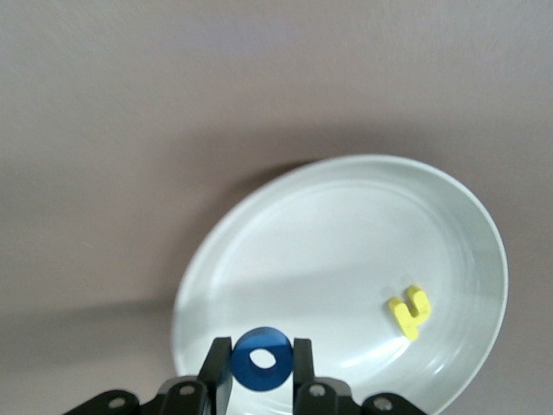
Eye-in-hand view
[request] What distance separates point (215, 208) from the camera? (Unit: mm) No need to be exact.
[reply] 209mm from the camera.
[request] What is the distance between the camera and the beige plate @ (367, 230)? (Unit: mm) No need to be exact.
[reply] About 224mm from the camera.
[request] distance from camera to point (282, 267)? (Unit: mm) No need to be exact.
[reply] I'd estimate 222mm.
